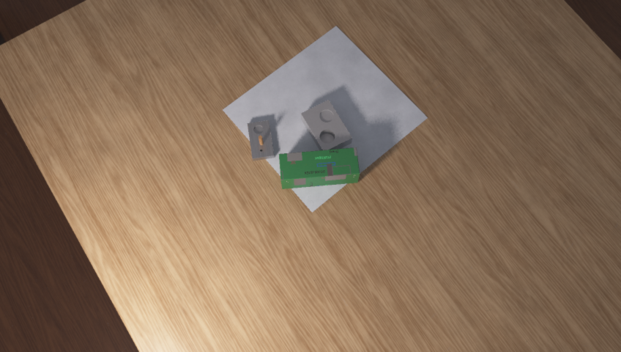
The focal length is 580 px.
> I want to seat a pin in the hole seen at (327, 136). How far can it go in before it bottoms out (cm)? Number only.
1.9
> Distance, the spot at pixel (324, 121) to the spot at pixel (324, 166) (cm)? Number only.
10.3
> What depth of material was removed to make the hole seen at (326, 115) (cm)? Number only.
0.3
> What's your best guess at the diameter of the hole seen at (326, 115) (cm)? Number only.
2.6
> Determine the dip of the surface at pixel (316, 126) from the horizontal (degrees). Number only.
0
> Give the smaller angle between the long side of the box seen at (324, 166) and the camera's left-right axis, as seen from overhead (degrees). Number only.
5
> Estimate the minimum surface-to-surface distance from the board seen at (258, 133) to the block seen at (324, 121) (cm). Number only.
6.0
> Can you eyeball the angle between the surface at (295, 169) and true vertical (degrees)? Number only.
90
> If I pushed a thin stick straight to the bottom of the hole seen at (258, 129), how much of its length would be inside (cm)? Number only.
0.5
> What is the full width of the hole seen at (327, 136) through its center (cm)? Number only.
2.8
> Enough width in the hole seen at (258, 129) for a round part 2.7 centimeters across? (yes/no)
No.
